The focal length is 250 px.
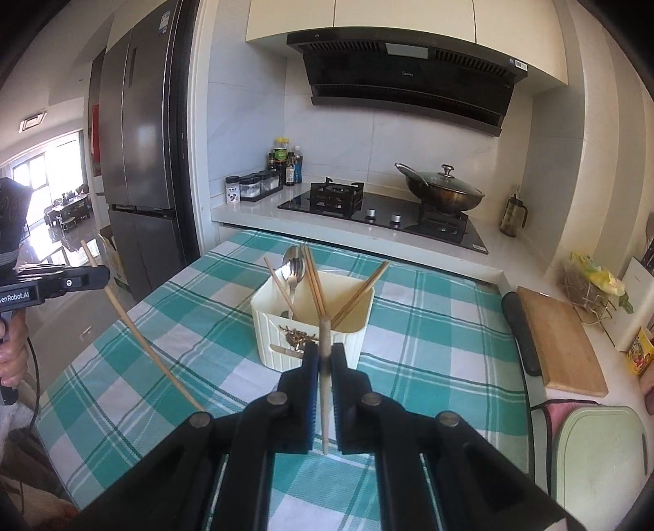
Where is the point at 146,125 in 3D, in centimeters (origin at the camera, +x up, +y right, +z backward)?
(66.1, -73.9, -70.2)

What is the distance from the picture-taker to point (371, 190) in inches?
46.93

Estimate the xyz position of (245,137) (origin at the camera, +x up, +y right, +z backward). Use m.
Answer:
(0.625, -0.335, -0.916)

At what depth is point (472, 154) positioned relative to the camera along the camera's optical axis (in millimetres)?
912

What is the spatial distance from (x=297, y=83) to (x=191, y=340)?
4.232 ft

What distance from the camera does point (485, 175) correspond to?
3.068 ft

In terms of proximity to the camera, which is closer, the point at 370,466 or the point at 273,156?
the point at 370,466

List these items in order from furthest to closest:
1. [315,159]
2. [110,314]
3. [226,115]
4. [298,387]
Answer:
[110,314] > [315,159] > [226,115] > [298,387]

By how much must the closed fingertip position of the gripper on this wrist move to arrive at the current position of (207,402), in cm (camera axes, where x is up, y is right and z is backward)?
(-14.7, -17.7, -19.4)

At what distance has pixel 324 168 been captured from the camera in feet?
3.98

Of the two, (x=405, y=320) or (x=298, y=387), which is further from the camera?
(x=405, y=320)

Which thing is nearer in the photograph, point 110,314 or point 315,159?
point 315,159

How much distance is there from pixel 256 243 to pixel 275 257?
11.3 cm

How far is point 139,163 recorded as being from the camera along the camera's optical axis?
2.696 feet

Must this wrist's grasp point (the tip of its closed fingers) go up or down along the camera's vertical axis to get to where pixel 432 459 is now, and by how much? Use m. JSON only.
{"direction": "down", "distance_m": 0.017}

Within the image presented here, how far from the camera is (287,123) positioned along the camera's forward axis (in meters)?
1.13

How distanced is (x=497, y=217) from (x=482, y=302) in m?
0.74

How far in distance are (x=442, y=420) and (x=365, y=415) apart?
0.03 m

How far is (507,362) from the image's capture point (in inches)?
15.76

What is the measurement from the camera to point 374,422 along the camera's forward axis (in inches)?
2.74

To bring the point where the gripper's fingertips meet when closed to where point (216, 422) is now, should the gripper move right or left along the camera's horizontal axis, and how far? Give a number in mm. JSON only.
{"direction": "left", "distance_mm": 36}

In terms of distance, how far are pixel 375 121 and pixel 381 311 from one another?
965 mm

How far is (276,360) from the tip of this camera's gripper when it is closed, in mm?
267

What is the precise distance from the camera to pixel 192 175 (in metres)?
0.74

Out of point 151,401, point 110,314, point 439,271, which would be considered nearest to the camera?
point 151,401

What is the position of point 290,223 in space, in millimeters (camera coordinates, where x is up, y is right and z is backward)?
(189, -102, -784)

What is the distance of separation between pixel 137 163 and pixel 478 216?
65.48 inches
